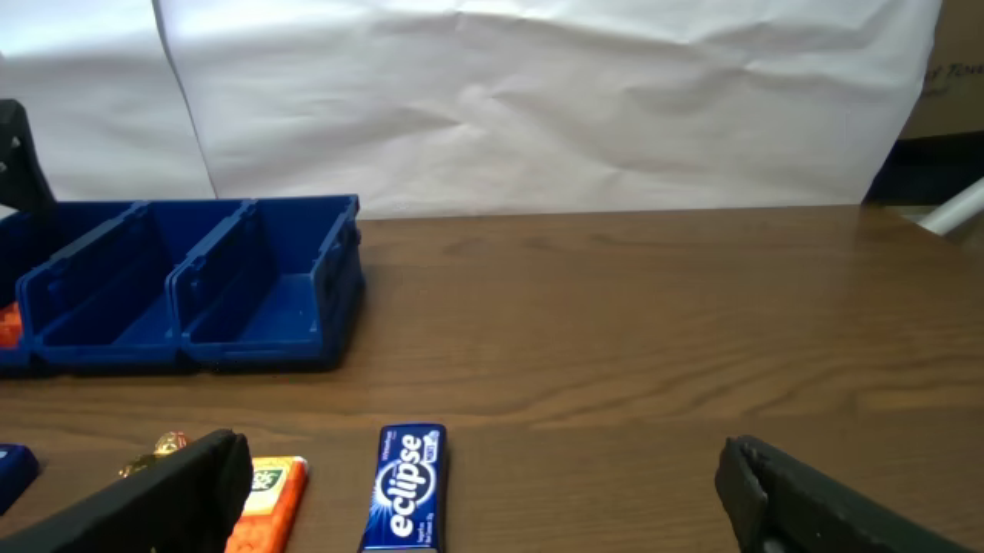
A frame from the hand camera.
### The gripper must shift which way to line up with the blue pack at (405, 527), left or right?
left

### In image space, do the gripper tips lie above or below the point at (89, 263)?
below

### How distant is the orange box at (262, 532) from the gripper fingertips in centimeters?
21.2

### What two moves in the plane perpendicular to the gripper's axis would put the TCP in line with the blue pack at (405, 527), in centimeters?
left by 4.3, then down by 14.7

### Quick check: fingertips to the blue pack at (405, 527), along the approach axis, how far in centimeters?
8.4

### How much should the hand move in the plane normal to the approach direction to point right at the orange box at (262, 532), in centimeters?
left by 11.6, then down by 15.6

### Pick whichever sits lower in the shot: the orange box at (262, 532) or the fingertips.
the orange box at (262, 532)

